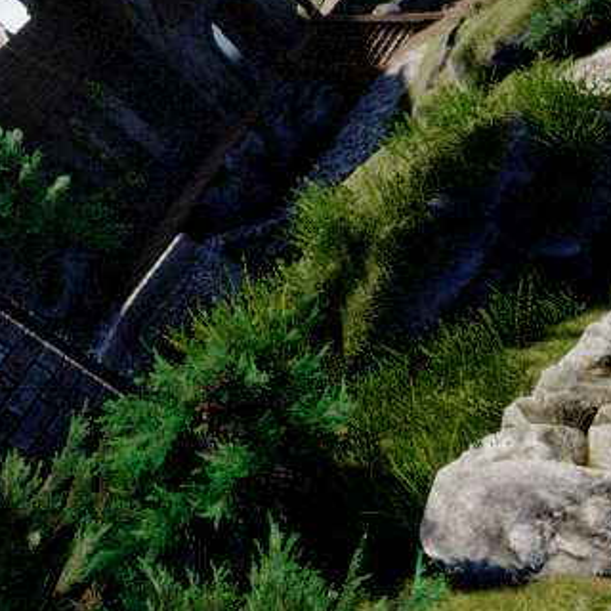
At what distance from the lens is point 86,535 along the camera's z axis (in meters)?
2.73

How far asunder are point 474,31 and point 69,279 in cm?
1501

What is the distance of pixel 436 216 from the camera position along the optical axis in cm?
601

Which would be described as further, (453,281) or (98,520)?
(453,281)

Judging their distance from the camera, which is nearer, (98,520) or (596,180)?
(98,520)

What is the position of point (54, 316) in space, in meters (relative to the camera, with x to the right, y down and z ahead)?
(-9.00, 0.36, 21.03)

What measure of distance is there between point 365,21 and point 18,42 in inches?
586

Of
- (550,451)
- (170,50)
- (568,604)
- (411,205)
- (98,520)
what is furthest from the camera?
(170,50)

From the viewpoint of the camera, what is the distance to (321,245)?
21.9ft

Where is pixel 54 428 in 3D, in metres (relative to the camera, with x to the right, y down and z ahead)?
(-1.97, 0.96, 4.62)

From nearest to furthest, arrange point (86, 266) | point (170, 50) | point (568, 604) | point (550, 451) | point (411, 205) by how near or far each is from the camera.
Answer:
point (568, 604)
point (550, 451)
point (411, 205)
point (86, 266)
point (170, 50)

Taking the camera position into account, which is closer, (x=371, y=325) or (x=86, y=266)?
(x=371, y=325)

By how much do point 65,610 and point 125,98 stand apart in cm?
2685

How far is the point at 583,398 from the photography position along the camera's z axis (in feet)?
10.7

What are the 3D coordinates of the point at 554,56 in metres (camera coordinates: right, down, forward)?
(5.43, -5.53, 13.95)

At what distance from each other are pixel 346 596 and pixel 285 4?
99.4ft

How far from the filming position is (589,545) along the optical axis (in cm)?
234

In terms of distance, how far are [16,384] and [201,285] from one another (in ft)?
44.7

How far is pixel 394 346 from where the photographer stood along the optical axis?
5670 millimetres

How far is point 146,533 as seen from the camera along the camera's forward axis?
122 inches

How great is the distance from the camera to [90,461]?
385cm

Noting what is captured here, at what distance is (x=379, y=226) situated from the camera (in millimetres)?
6309

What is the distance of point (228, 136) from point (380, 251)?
68.5 feet
